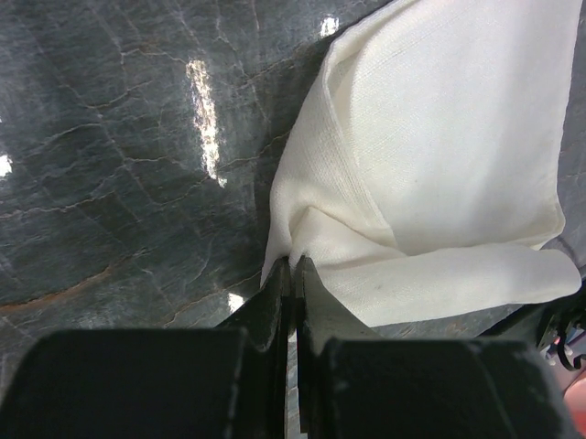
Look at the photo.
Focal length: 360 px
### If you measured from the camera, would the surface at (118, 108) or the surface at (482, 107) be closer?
The surface at (118, 108)

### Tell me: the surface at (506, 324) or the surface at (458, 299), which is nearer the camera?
The surface at (458, 299)

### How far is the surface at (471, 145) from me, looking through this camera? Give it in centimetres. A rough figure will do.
19 cm

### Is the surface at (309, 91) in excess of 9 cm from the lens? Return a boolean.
True

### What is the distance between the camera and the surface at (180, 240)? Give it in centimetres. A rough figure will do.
13 cm

